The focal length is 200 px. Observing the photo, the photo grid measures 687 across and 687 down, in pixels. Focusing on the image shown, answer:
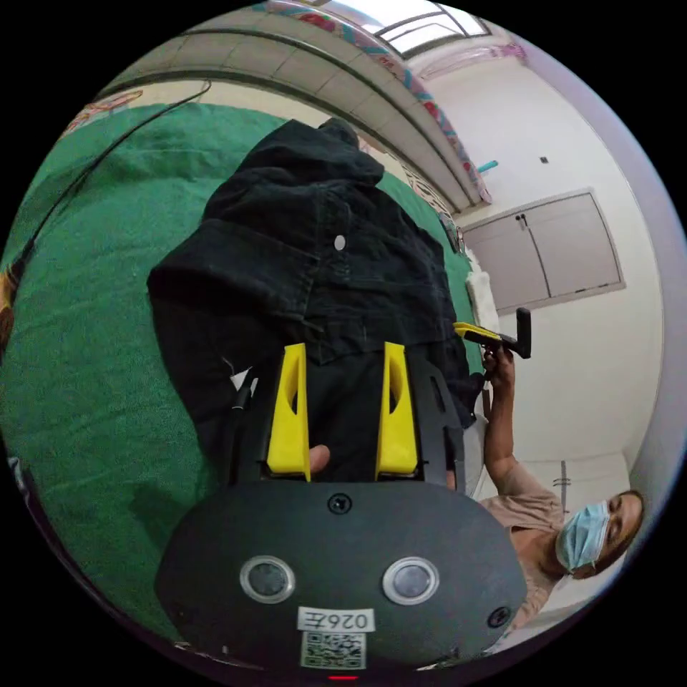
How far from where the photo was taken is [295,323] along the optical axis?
0.179 meters

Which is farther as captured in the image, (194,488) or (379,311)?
(379,311)

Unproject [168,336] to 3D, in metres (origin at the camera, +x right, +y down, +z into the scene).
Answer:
(-0.120, -0.009, 0.103)

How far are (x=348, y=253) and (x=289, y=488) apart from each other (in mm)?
257

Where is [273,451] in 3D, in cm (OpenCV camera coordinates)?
(-2.7, 3.7, 6.6)

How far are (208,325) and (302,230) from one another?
0.421ft

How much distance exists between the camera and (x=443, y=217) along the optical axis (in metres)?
0.667

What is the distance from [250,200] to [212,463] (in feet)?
0.718

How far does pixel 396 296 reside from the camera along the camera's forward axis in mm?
308

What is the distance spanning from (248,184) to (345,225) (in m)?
0.135

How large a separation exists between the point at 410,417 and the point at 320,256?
192 mm

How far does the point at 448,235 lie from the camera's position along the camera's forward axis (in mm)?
663

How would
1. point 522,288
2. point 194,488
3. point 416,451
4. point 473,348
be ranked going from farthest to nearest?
point 522,288
point 473,348
point 194,488
point 416,451

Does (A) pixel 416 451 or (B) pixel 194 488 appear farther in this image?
(B) pixel 194 488

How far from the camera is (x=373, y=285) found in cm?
27.4

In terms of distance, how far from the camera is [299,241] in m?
0.181

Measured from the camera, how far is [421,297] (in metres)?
0.362

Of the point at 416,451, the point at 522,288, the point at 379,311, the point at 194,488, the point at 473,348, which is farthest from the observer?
the point at 522,288

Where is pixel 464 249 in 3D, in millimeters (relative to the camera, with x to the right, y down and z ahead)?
(578, -496, 825)

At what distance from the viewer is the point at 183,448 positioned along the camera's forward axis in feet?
0.361

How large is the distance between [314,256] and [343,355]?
0.111 metres

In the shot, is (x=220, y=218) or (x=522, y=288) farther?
(x=522, y=288)

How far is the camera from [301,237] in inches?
7.18
